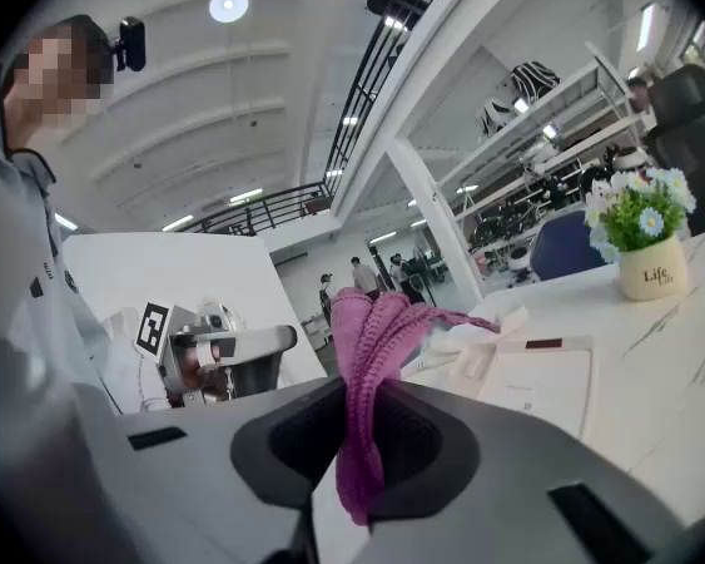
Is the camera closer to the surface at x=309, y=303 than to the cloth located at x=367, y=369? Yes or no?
no

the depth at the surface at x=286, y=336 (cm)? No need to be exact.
19 cm

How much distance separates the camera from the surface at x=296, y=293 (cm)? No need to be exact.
470 cm

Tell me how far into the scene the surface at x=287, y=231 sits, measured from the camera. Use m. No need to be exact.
3.94 m

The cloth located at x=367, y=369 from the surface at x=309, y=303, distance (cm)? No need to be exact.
482 cm

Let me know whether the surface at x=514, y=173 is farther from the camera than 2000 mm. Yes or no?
yes

